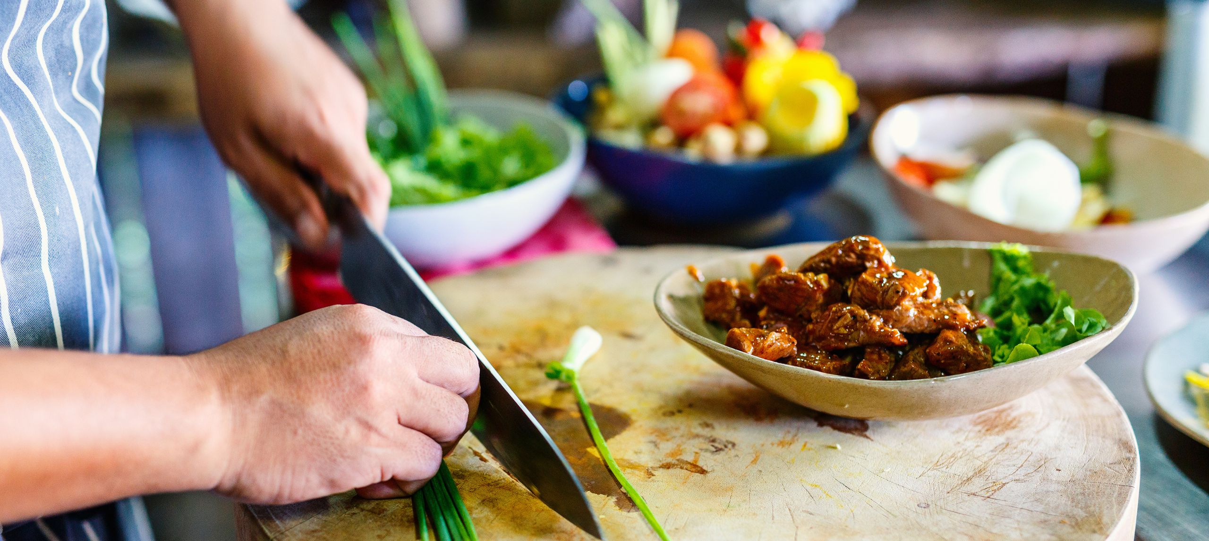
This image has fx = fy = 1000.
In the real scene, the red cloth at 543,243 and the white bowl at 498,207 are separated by 8.0 centimeters, point to point.
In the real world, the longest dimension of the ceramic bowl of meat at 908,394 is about 20.2 centimeters.
